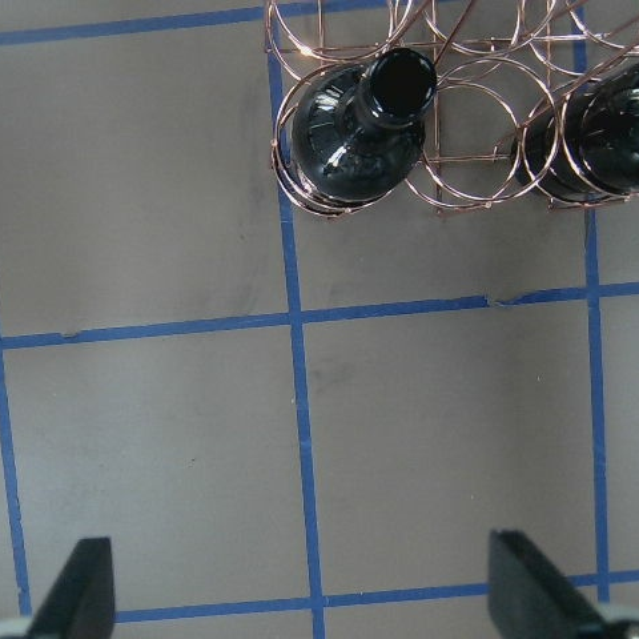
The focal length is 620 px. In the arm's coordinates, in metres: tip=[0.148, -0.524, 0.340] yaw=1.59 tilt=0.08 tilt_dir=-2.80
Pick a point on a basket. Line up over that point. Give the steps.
Basket: at (462, 148)
Spot straight below the gripper: (277, 382)
Offset right in the image: about 0.148 m
Offset up in the image: about 0.182 m
Image right, in the arm's axes = (cos(yaw), sin(yaw)) = (cos(1.59), sin(1.59)) = (-0.019, 1.000)
Image up, in the arm's axes = (-sin(yaw), cos(yaw)) = (-1.000, -0.019)
Move = offset right * image right + offset up * image up = 0.148 * (-0.019, 1.000) + 0.182 * (-1.000, -0.019) = (-0.185, 0.145) m
New position = tip + move = (0.148, -0.524) + (-0.185, 0.145) = (-0.037, -0.379) m
Distance to move = sqrt((-0.185)^2 + 0.145^2) = 0.235 m
Lined up already (within 0.02 m)? 0.235 >= 0.02, so no
